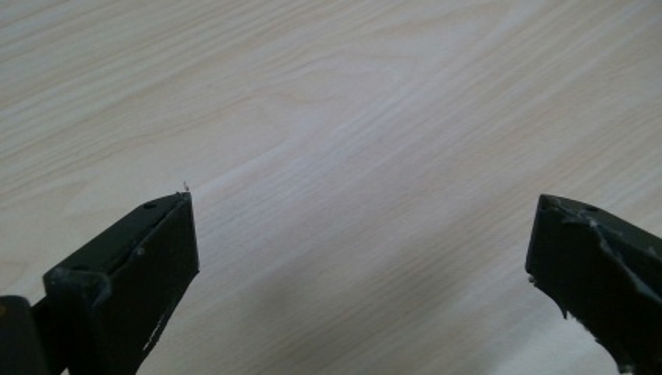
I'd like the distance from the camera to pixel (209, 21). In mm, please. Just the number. 171
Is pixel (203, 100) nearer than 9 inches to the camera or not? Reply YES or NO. YES.
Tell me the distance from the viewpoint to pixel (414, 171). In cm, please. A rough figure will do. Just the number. 14
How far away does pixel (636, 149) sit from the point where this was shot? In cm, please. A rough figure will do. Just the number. 14
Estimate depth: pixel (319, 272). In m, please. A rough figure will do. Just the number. 0.13
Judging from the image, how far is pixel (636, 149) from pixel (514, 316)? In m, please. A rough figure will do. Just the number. 0.09
